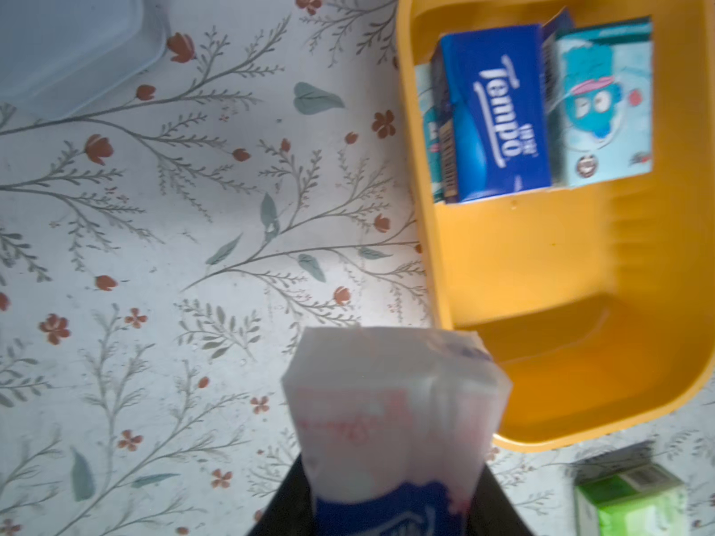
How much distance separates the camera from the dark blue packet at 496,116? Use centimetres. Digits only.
13.7
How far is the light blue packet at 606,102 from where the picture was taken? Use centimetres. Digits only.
13.7
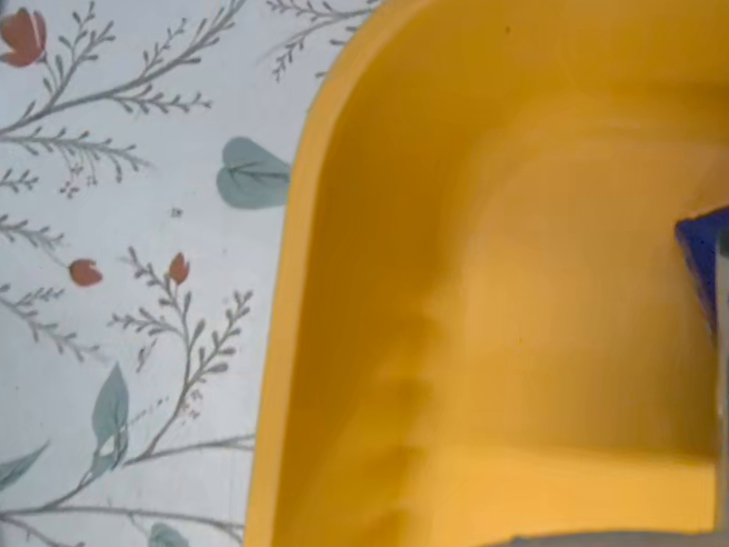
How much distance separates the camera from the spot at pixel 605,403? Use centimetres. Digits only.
17.7
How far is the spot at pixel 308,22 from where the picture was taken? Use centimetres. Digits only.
22.2
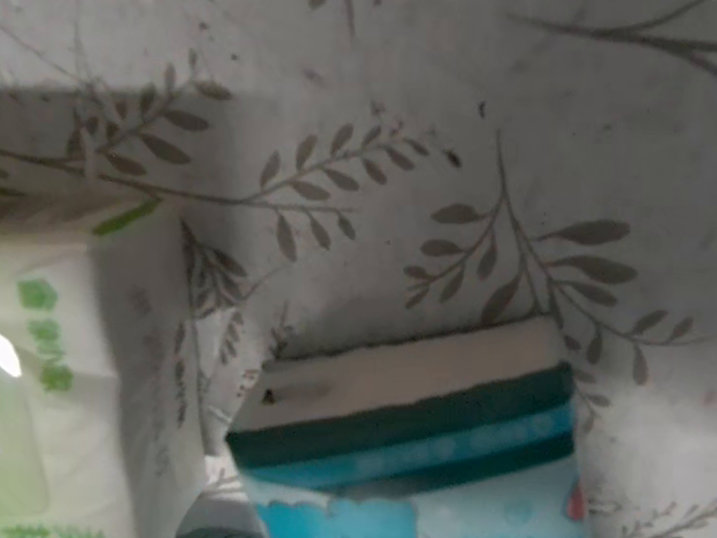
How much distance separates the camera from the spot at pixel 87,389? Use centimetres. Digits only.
9.5
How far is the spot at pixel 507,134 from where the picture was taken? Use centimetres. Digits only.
10.4
